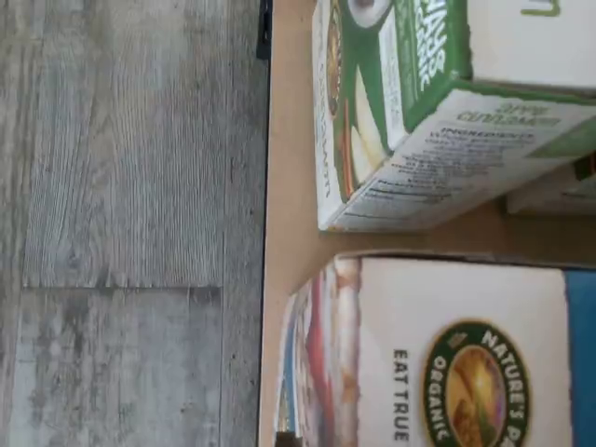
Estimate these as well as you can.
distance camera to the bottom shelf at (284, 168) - 324 mm
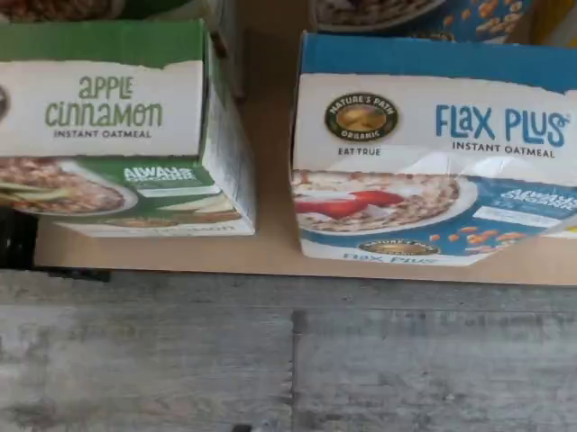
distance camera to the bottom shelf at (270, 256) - 417 mm
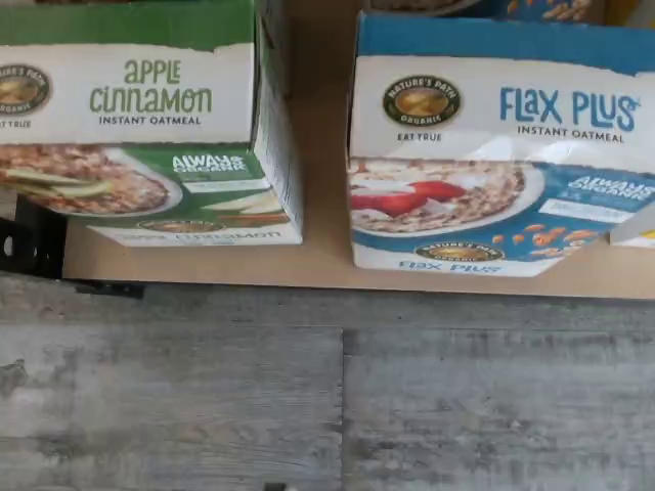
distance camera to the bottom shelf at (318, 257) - 436 mm
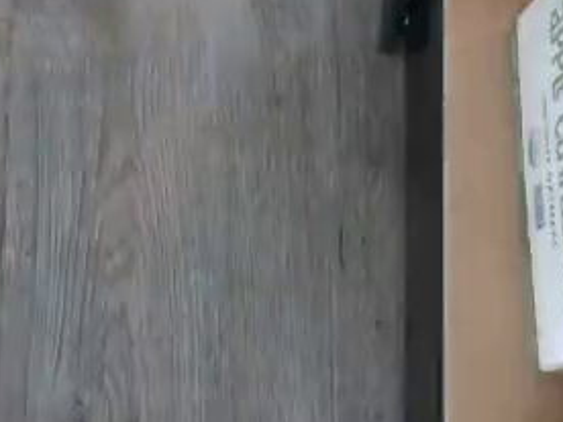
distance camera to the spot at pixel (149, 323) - 486 mm
